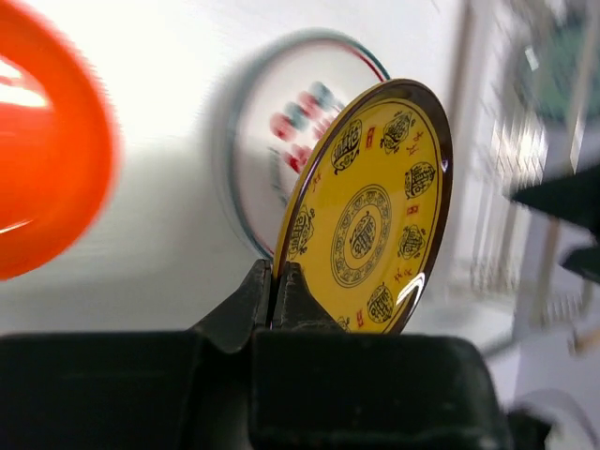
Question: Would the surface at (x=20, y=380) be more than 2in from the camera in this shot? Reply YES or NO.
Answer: NO

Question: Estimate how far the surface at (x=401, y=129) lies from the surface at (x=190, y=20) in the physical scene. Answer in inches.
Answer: 6.9in

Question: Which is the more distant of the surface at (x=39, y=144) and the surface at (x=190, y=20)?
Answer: the surface at (x=190, y=20)

